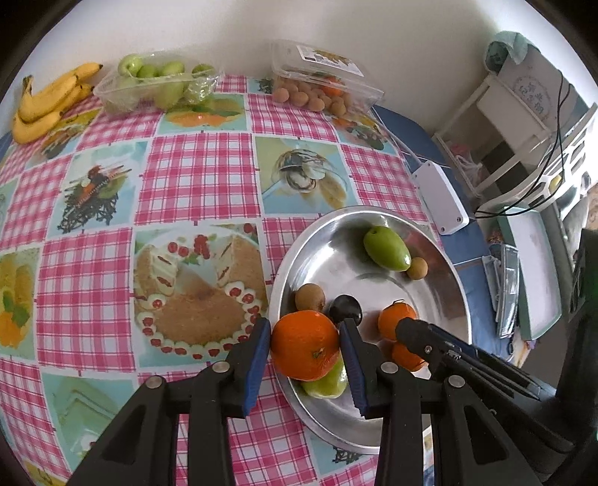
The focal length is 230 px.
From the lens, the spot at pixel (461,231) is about 13.0 in away.
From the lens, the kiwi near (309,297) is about 6.8 in away.
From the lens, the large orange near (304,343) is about 4.1 in away.
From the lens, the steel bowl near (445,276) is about 9.2 in away.
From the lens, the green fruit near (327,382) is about 5.6 in away.
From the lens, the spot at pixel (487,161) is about 23.0 in away.
